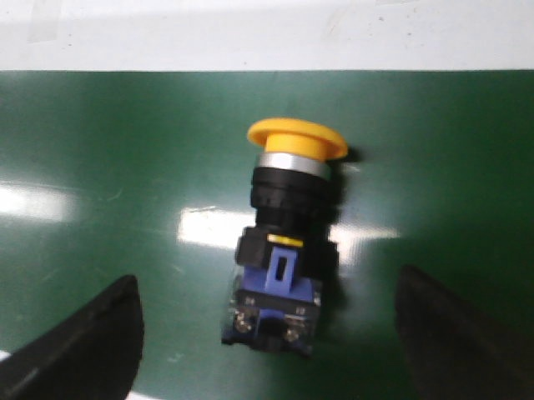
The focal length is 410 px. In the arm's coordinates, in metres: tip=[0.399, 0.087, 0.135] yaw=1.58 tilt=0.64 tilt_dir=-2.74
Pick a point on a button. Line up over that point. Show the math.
Button: pixel (288, 242)
Where the gripper would land: (292, 299)
Gap right in the picture ≈ -0.001 m
Gap up in the picture ≈ 0.019 m
Picture right, in the arm's axes = (cos(yaw), sin(yaw)) = (cos(1.58), sin(1.58)) = (-0.009, 1.000)
Picture up, in the arm's axes = (-sin(yaw), cos(yaw)) = (-1.000, -0.009)
Move = gap right × picture right + gap up × picture up = -0.001 × (-0.009, 1.000) + 0.019 × (-1.000, -0.009) = (-0.019, -0.001) m
New position = tip + move = (0.399, 0.087) + (-0.019, -0.001) = (0.380, 0.086) m
Length of the move = √((-0.019)² + (-0.001)²) = 0.019 m
Already lined up (within 0.02 m)? 0.019 < 0.02, so yes
